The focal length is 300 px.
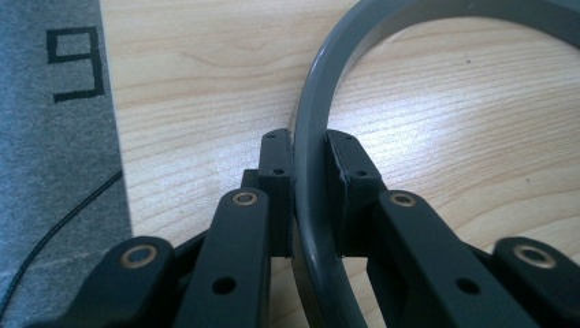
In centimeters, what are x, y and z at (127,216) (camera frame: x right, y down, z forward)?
(-37.5, 12.4, 68.7)

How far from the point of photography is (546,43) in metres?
0.177

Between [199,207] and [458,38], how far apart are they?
0.547 ft

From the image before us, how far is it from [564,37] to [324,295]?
21.6cm

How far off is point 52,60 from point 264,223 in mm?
954

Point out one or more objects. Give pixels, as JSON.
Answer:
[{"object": "grey ring", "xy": [312, 135]}]

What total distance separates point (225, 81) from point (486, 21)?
158 millimetres

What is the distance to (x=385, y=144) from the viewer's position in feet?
0.462

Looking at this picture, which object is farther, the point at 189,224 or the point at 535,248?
the point at 189,224

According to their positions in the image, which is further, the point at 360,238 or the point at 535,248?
the point at 360,238

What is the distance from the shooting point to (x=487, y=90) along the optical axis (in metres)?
0.160

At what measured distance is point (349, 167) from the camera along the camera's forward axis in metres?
0.084

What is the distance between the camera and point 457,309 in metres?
0.047

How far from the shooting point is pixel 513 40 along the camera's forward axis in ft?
0.569

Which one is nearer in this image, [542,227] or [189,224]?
[189,224]

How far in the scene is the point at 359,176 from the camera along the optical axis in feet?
0.260

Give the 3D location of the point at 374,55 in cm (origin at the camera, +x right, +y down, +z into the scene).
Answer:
(4.5, -5.7, 15.4)

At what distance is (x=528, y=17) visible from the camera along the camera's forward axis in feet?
0.573
